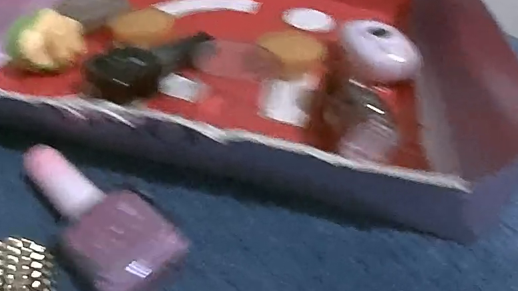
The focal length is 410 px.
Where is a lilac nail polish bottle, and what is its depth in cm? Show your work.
Pixel: (117, 240)
Endpoints: (60, 247), (120, 189)
Apparent span = √((120 − 60)² + (247 − 189)²) = 83 px
Actual span ≈ 2.9 cm
Distance = focal length × actual span / apparent span = 410 × 2.9 / 83 = 14.3 cm
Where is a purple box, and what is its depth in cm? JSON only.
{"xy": [484, 123], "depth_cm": 15.7}
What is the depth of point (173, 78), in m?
0.22
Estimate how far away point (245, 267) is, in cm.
14.6
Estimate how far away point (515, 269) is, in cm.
14.2
